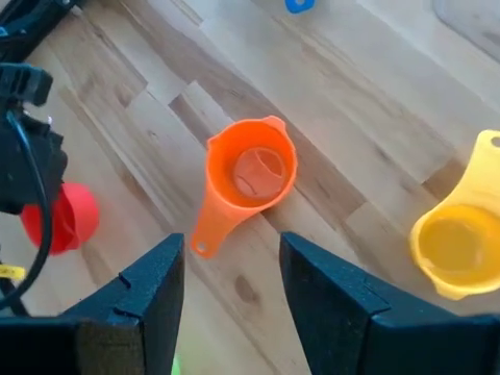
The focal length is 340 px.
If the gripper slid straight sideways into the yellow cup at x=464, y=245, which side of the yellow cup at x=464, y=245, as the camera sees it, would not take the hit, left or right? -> right
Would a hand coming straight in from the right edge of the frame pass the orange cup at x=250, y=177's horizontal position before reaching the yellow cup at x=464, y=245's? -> no
